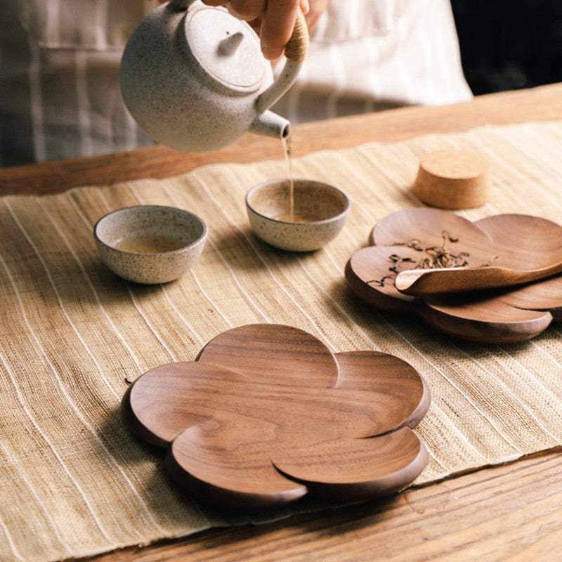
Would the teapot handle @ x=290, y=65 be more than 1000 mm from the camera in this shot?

No.

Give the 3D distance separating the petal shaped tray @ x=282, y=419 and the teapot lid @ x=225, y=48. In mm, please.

254 mm.

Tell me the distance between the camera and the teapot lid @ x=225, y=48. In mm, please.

740 mm.

